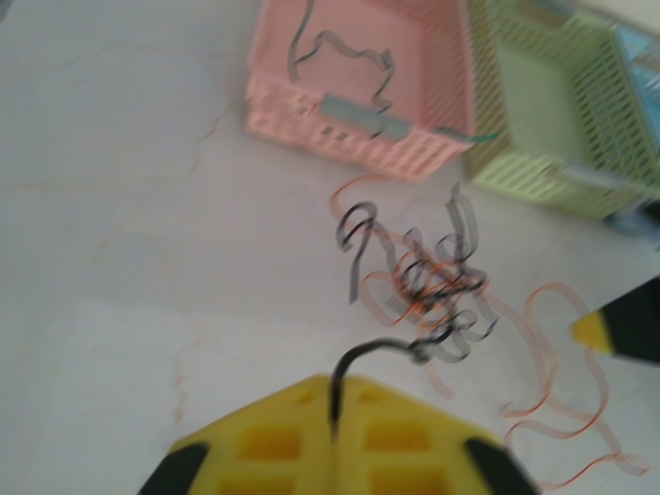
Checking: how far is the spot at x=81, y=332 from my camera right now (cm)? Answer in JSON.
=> {"estimate_cm": 27.8}
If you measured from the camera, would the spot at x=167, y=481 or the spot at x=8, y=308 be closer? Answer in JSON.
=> {"estimate": "spot at x=167, y=481"}
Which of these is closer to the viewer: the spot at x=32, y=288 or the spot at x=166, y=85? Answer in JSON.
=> {"estimate": "spot at x=32, y=288"}
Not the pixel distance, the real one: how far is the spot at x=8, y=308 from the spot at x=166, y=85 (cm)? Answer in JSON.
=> {"estimate_cm": 23.2}
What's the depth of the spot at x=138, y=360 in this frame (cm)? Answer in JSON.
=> {"estimate_cm": 28.3}
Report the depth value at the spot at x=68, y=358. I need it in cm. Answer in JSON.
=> {"estimate_cm": 27.0}
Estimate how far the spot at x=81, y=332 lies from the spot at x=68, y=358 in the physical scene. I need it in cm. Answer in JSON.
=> {"estimate_cm": 1.8}
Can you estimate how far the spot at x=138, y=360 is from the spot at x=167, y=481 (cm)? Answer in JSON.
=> {"estimate_cm": 25.6}
